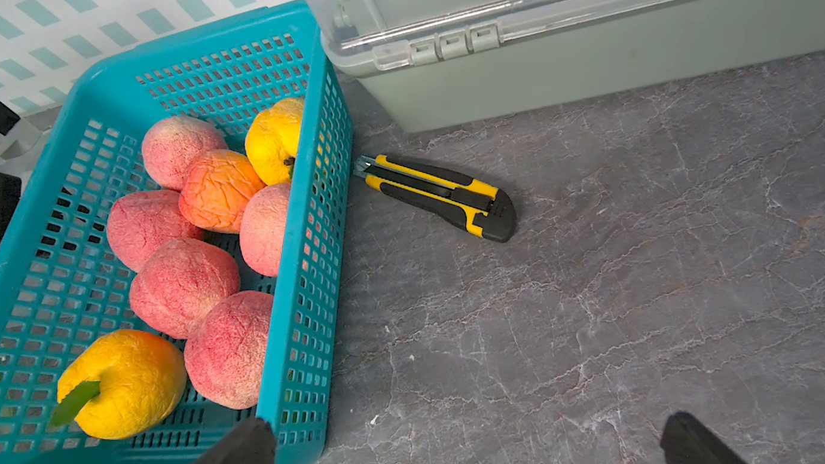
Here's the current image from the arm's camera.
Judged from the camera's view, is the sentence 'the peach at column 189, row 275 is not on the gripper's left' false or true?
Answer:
false
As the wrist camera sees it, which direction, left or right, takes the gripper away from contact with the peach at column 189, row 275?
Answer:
right
